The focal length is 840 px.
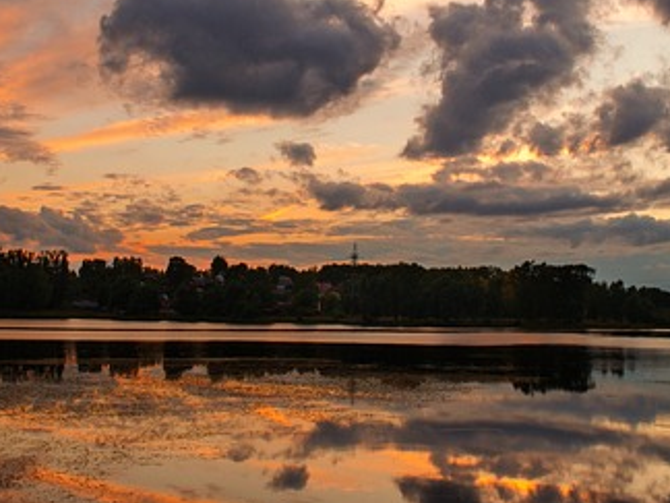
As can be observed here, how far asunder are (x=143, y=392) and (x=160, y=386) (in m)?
3.38

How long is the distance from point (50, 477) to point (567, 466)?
17747 mm

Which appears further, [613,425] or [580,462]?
[613,425]

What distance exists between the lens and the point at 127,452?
98.7 ft

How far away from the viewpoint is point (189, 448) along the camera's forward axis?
3135 cm

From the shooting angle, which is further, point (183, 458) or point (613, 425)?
point (613, 425)

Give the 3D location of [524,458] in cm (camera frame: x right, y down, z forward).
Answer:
(708, 772, 3217)

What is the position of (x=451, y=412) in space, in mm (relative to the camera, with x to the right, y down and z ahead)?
(5962, 8206, 43735)

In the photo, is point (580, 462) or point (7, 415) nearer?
point (580, 462)

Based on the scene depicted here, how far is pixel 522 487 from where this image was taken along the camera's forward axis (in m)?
27.3

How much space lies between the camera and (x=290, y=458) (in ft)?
99.4

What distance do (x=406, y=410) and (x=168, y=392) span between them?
14.0 metres

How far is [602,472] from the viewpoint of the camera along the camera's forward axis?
3003 cm

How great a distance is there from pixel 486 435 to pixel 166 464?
15.0m

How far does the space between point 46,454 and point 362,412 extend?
17.3 meters

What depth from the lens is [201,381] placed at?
54701 mm

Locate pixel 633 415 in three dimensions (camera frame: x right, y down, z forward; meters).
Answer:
(15.96, 8.68, 45.83)

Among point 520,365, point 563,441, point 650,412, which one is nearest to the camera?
point 563,441

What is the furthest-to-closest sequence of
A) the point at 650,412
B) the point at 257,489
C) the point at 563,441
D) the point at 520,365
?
the point at 520,365 > the point at 650,412 > the point at 563,441 > the point at 257,489

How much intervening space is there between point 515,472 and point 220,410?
54.6 ft

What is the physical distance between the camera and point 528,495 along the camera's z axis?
2616cm

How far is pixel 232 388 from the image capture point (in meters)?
51.5

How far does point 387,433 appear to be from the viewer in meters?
36.2
